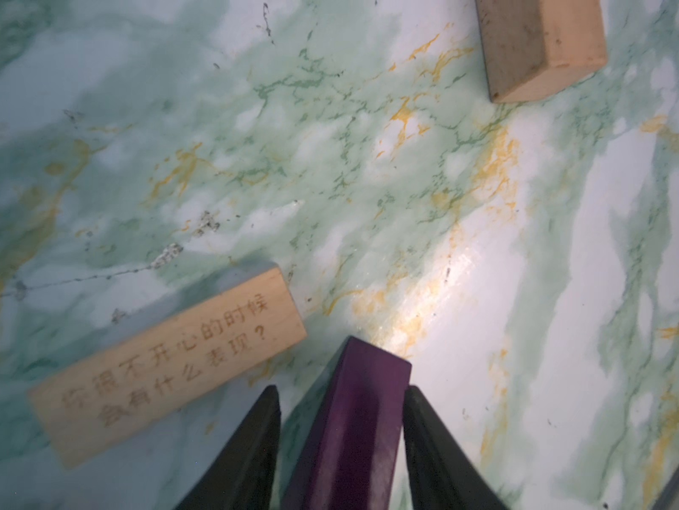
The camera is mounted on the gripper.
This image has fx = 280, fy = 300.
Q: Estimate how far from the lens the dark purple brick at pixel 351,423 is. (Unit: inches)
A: 3.9 inches.
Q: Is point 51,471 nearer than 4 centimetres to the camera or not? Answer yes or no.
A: No.
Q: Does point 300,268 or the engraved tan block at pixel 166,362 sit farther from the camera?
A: Point 300,268.
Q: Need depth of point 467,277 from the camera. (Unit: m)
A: 0.127 metres.
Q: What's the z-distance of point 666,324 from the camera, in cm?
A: 15.4 centimetres.
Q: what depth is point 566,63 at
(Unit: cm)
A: 10.1 centimetres.
